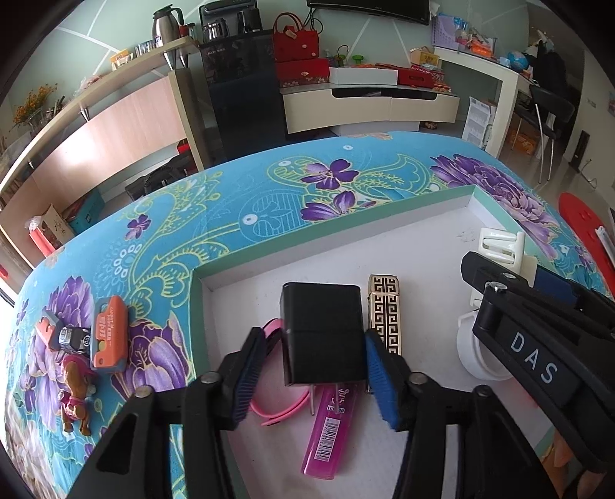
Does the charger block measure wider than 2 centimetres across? Yes
